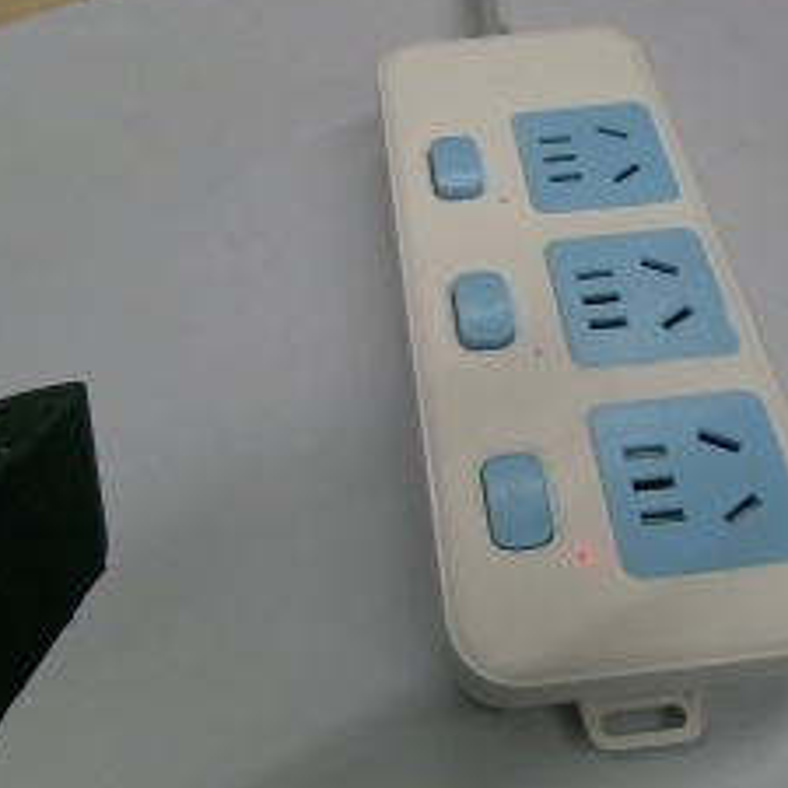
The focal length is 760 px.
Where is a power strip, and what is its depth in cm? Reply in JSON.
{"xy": [604, 383], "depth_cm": 14.9}
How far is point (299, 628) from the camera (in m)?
0.157
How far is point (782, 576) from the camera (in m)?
0.129
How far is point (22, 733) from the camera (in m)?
0.149
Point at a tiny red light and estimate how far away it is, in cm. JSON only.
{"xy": [583, 555], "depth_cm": 13.3}
